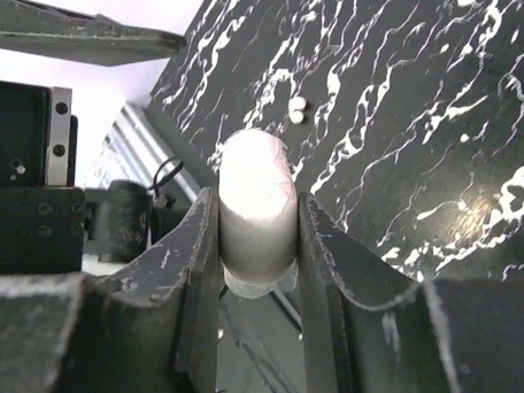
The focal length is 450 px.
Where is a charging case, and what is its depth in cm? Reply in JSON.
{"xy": [257, 183], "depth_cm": 13.0}
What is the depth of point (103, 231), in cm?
45.6
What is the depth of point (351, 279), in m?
0.076
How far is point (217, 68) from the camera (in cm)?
63.9
